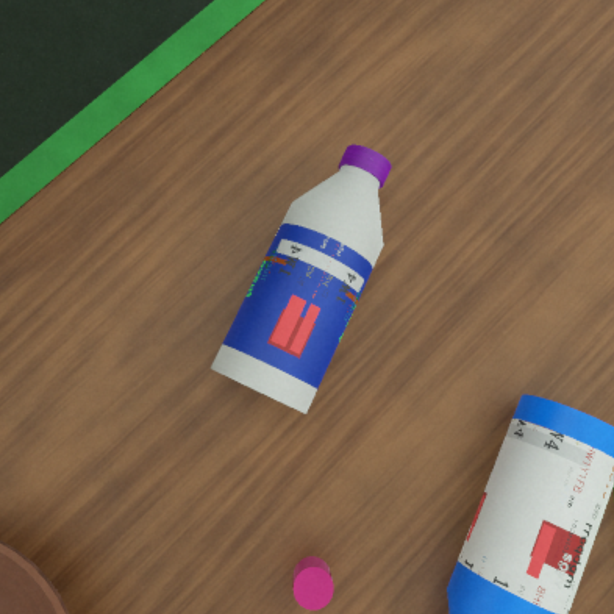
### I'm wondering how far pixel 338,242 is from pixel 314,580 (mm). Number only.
186

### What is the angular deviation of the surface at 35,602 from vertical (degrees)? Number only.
52

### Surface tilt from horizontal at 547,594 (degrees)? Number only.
14

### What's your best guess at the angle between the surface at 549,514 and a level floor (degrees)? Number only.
11

